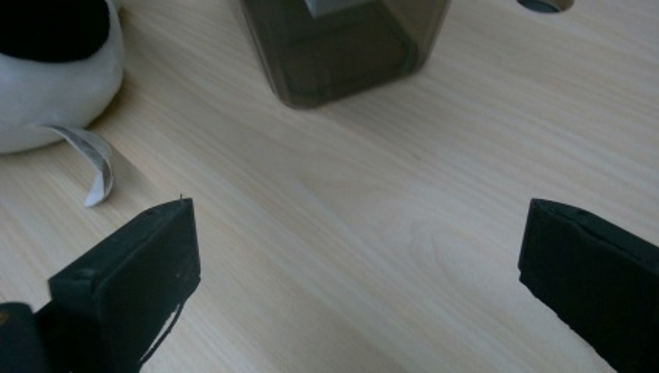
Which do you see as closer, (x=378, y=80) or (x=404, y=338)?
(x=404, y=338)

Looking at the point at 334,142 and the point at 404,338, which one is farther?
the point at 334,142

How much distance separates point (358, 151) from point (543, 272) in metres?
0.160

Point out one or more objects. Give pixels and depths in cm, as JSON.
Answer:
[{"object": "white label", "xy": [94, 159], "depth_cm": 20.7}, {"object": "grey box", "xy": [342, 47], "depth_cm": 20.3}]

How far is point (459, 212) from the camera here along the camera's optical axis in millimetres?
204

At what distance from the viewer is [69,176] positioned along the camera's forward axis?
230mm

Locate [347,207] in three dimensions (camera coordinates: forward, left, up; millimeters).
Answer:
(209, -11, -13)

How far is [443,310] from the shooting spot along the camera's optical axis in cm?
17.8

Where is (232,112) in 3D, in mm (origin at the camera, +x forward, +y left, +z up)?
(252, 72, 55)

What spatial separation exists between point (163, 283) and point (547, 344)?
0.184m

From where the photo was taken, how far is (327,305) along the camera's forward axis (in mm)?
182

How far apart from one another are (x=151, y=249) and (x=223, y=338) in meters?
0.133

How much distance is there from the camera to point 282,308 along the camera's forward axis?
0.598ft

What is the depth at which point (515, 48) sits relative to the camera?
10.68 inches

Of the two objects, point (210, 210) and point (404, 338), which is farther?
point (210, 210)

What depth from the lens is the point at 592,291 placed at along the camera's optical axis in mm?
66

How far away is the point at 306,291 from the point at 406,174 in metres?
0.096

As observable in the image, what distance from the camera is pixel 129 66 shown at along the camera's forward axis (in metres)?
0.282
